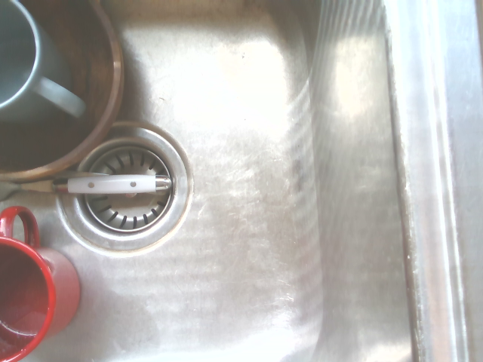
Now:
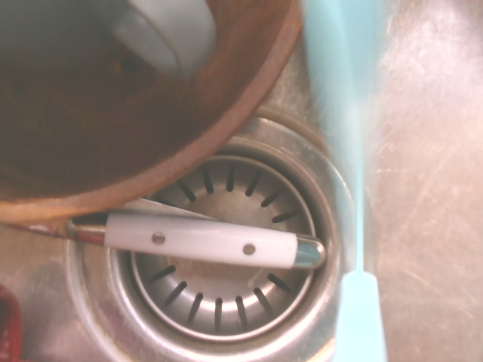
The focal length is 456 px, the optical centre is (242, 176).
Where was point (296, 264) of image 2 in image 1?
[156, 188]
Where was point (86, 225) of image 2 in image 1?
[59, 185]
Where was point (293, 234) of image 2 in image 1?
[155, 175]
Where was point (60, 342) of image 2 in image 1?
[58, 241]
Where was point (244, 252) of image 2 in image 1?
[131, 185]
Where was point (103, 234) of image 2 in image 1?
[67, 187]
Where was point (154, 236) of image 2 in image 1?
[89, 184]
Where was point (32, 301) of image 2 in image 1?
[43, 225]
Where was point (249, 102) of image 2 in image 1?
[104, 120]
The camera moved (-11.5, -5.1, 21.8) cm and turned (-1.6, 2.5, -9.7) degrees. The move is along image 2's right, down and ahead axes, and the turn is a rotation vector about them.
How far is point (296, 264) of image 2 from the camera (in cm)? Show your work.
In image 1: (156, 188)
Lens distortion: small
With the camera's turn undone = (156, 188) rotated by (1.6, -2.5, 9.7) degrees = (136, 159)
Disparity in x = 136 − 296 = -160 px
Pixels from centre = 136 − 242 = -106 px
Depth = (focal length × move right − pixels from centre × move ahead) ÷ disparity = (456 × (-11.5) − (-106) × 21.8) ÷ (-160) = (-5244 − (-2310.8)) ÷ (-160) = -2933.2 ÷ (-160) = 18.3 cm
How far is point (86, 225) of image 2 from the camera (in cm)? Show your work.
In image 1: (59, 185)
Lens distortion: small
With the camera's turn undone = (59, 185) rotated by (1.6, -2.5, 9.7) degrees = (38, 139)
Disparity in y = 139 − 225 = -86 px
Pixels from centre = 139 − 176 = -37 px
Depth = (focal length × move down − pixels from centre × move ahead) ÷ disparity = (456 × (-5.1) − (-37) × 21.8) ÷ (-86) = (-2325.6 − (-806.6)) ÷ (-86) = -1519 ÷ (-86) = 17.7 cm
